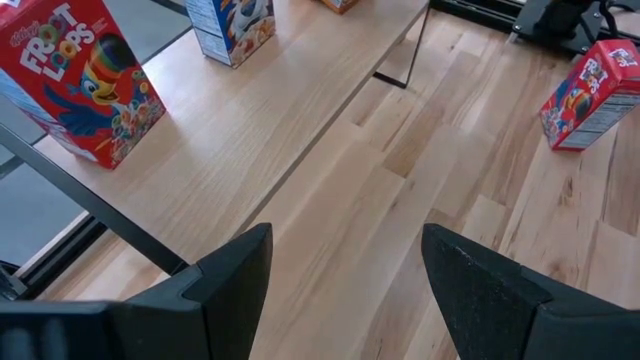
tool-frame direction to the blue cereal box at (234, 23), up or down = up
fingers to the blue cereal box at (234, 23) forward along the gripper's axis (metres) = 0.222
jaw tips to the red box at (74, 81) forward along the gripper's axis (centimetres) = 11.8
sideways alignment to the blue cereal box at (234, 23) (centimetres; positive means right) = -8.9
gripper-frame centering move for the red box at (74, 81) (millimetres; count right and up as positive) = (-170, 46)
